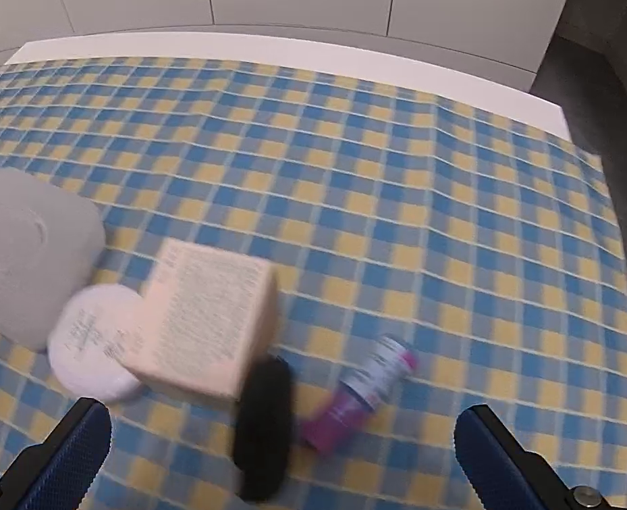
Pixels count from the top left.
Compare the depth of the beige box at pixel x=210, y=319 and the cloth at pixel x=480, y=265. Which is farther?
the cloth

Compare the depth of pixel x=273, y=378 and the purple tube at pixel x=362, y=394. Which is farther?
the purple tube at pixel x=362, y=394

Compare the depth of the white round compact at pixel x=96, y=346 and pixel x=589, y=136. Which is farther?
pixel x=589, y=136

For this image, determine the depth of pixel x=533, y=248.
about 22 cm

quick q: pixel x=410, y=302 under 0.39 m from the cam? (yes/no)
yes

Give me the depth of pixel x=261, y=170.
about 24 cm

